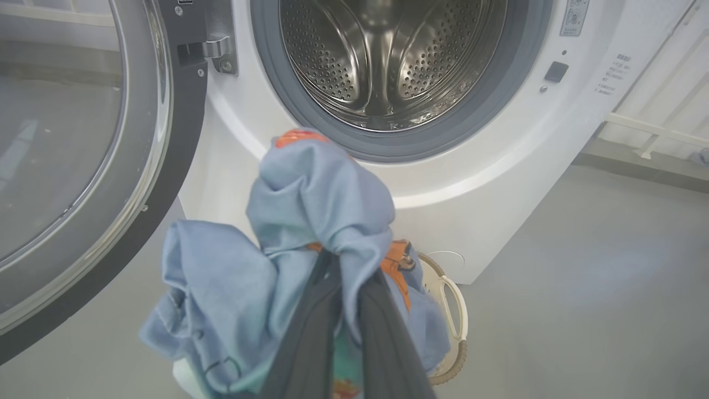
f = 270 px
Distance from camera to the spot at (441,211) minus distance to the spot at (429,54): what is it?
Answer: -14.8 centimetres
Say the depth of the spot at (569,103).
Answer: 33.8 centimetres
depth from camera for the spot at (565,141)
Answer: 36.8 centimetres
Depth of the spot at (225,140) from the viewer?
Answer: 36.1 centimetres
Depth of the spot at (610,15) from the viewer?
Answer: 27.7 centimetres
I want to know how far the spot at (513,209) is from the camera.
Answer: 45.2 centimetres
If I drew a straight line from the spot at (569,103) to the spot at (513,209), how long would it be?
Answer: 18.0 centimetres
